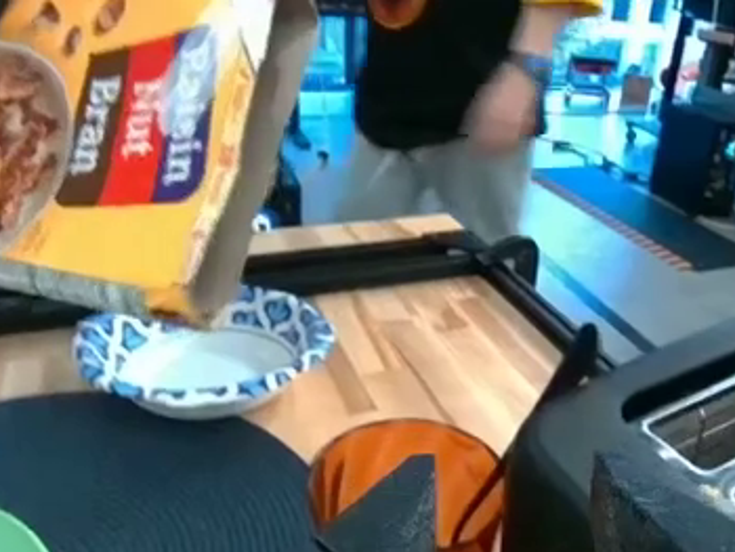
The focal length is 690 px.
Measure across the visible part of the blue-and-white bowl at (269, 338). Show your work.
Physical size ≈ 17.8 cm
Edge pixels: (87, 380), (335, 332)
Size in pixels = √((335 − 87)² + (380 − 332)²) = 253 px
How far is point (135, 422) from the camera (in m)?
0.49
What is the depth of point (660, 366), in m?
0.29
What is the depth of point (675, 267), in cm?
296.8
